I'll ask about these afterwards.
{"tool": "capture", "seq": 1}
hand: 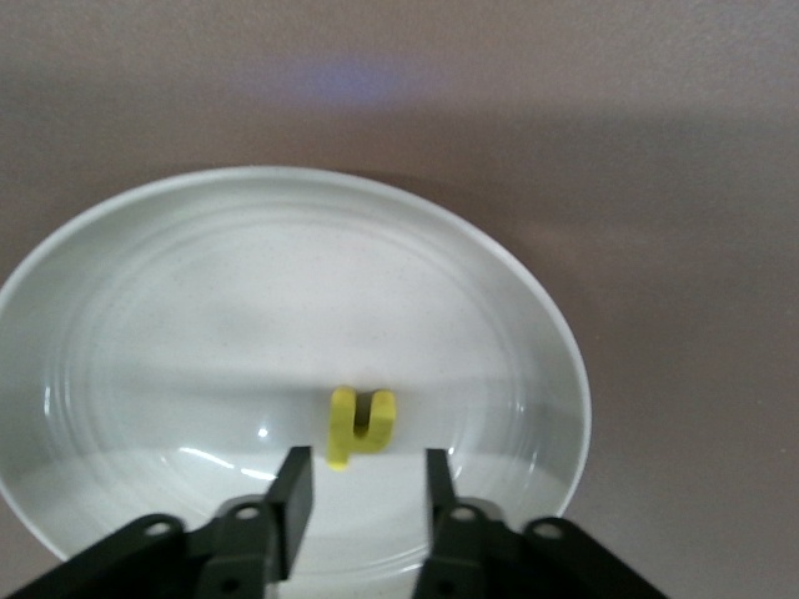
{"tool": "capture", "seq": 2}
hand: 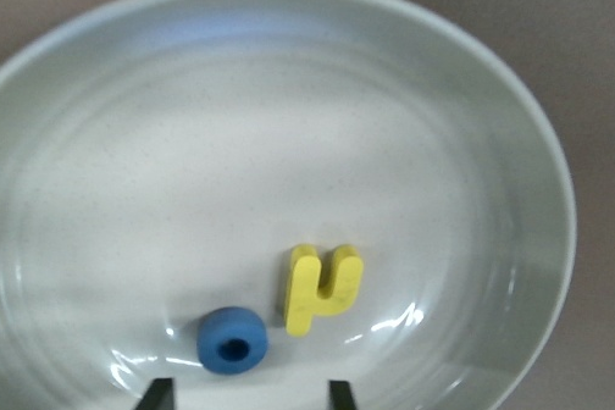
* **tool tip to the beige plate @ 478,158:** 4.4 in.
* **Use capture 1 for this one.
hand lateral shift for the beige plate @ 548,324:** Right by 2.2 in.
